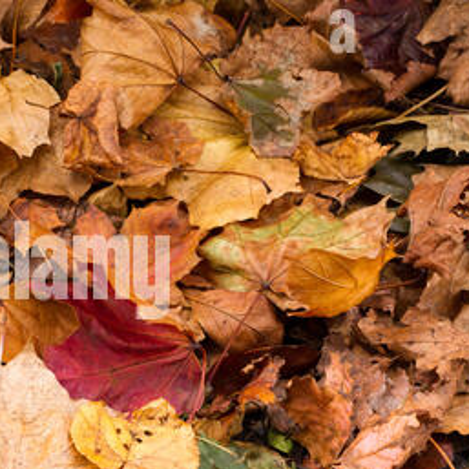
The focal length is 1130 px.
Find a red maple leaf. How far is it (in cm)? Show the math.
Pixel: (126, 358)
Edges: (48, 347), (203, 382)
Size in pixels = sqrt((203 - 48)**2 + (382 - 347)**2) = 159 px
Physical size ~ 9.0 cm
Depth = focal length * physical size / size in pixels = 1130 * 9.0 / 159 = 64.0 cm
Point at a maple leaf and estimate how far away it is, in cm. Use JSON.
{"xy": [11, 442], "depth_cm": 59.6}
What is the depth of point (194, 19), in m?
0.734
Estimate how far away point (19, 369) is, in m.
0.607
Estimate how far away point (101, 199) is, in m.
0.715
